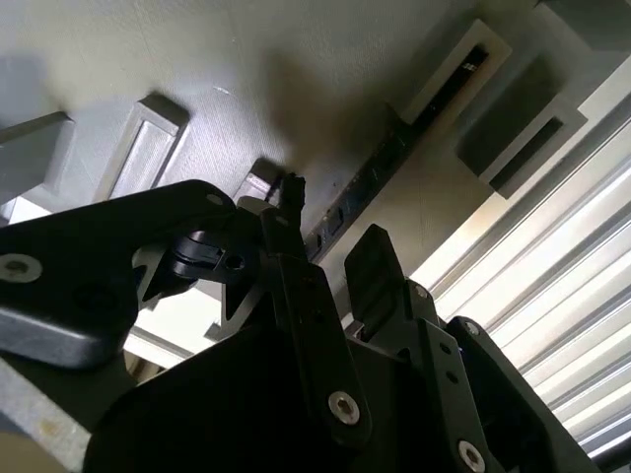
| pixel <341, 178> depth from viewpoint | 16.1 cm |
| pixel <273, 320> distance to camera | 8.7 cm |
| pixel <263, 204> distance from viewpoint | 12.6 cm |
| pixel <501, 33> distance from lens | 13.4 cm |
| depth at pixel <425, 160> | 15.6 cm |
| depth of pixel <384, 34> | 13.5 cm |
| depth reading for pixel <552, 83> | 14.2 cm |
